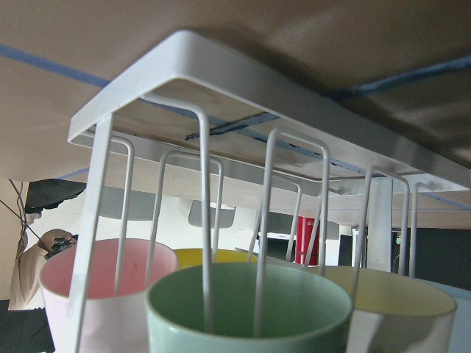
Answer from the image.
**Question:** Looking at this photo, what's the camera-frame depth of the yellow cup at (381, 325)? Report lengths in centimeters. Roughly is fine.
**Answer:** 14 cm

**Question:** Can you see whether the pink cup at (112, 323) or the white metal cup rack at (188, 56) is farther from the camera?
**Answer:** the pink cup

